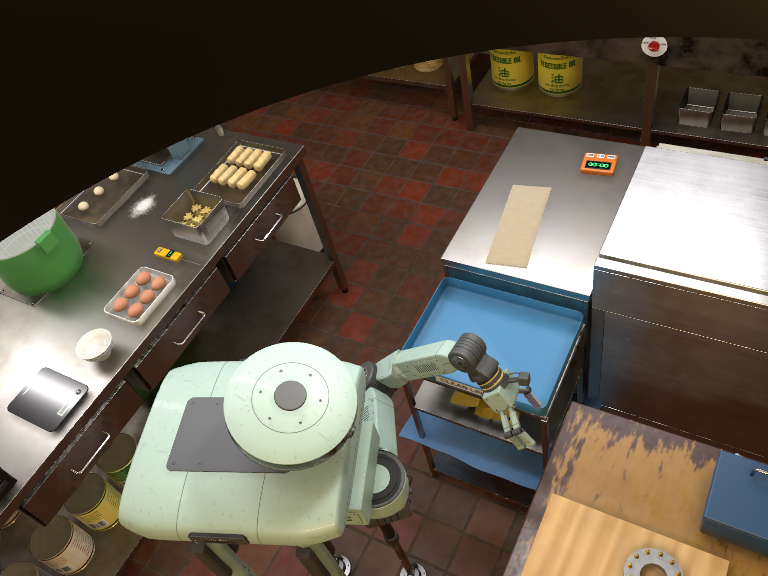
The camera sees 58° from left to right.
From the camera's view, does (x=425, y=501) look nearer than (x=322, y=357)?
No

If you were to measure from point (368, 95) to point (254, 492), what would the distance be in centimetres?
350.3

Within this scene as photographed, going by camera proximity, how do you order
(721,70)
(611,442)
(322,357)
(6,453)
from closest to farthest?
(322,357)
(611,442)
(6,453)
(721,70)

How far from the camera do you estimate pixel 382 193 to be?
3.800 metres

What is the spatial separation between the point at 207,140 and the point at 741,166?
6.503 feet

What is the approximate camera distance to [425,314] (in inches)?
86.38

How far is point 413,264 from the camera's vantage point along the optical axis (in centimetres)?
342.3

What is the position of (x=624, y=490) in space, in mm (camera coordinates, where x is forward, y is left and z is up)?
(1765, -607, -511)

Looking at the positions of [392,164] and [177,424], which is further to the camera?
[392,164]

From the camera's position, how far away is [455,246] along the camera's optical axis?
2236 mm

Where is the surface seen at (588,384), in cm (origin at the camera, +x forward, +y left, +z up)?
(236.0, -69.0, -32.6)

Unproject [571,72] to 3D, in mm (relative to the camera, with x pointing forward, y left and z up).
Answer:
(3642, -977, 1123)

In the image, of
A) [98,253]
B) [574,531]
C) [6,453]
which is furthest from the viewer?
[98,253]

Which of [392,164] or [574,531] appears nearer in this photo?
[574,531]

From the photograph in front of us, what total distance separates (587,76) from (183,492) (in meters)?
3.278

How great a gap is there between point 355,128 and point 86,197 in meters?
1.858

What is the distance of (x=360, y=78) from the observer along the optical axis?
4.564 metres

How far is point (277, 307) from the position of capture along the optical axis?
3.087m

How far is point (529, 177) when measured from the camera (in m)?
2.375

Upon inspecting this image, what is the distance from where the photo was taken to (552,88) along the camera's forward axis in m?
3.723

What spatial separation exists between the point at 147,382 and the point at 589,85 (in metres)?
2.766

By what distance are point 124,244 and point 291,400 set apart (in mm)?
1560

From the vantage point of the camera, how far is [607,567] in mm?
1645
